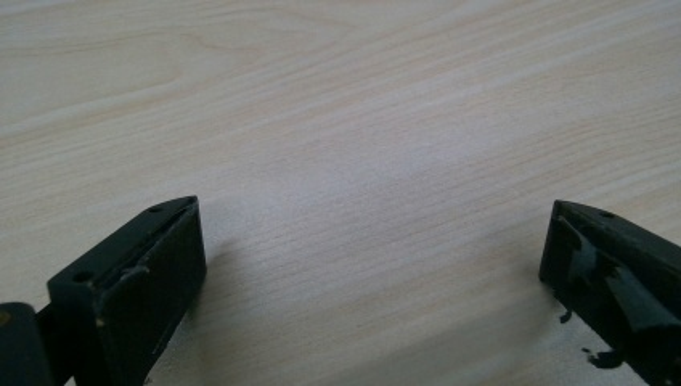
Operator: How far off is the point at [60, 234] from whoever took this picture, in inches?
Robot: 4.1 inches
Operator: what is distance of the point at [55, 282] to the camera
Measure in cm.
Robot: 5.4 centimetres
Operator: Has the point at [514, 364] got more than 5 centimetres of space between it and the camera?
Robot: yes
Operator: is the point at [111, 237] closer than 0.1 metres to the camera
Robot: yes
